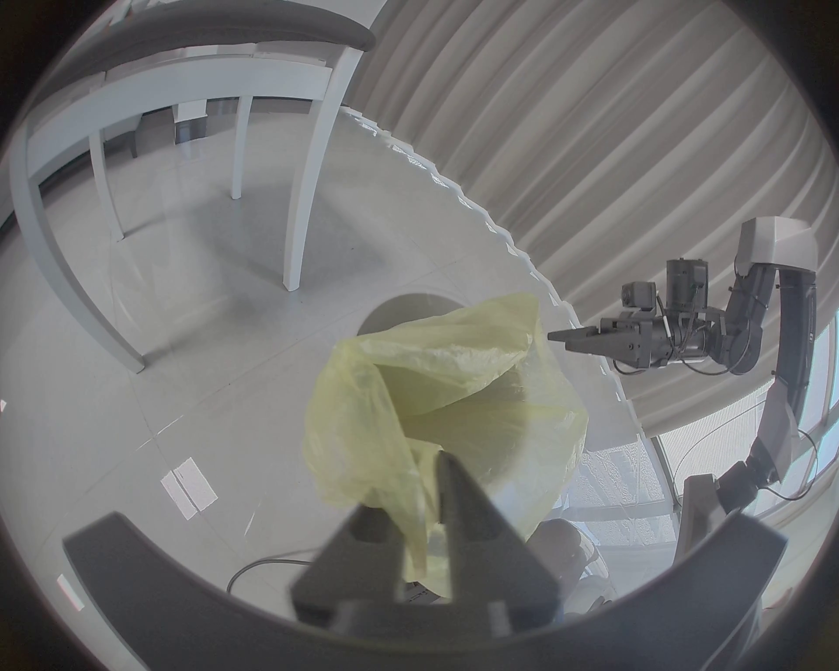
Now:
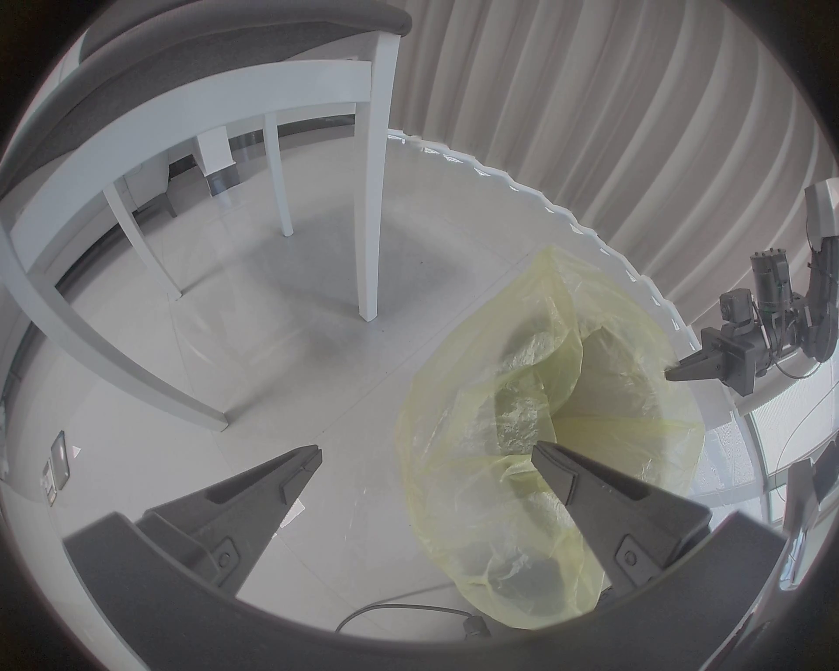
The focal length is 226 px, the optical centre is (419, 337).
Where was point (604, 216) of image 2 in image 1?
[539, 243]
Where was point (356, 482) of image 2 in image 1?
[253, 435]
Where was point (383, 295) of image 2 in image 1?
[309, 271]
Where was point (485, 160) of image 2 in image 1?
[443, 170]
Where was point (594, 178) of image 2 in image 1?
[538, 208]
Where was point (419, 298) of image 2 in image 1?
[342, 279]
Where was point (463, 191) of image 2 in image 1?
[413, 193]
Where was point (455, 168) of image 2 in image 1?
[412, 171]
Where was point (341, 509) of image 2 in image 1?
[237, 460]
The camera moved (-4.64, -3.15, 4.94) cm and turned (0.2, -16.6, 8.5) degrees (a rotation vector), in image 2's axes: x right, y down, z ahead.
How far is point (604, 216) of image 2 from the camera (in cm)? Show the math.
In image 1: (539, 243)
Lens distortion: too large to triangulate
Estimated depth ≈ 84.5 cm
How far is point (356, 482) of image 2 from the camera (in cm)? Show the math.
In image 1: (253, 435)
Lens distortion: too large to triangulate
Estimated depth ≈ 29.1 cm
